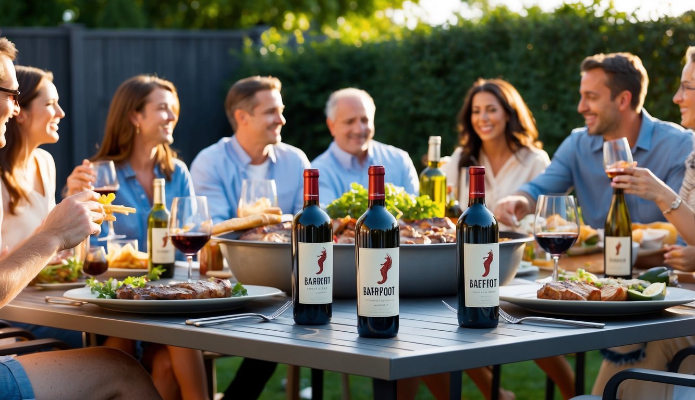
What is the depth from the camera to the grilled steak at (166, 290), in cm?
225.6
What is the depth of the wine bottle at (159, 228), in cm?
296.5
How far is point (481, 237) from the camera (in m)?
1.970
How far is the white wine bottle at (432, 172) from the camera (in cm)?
343.6
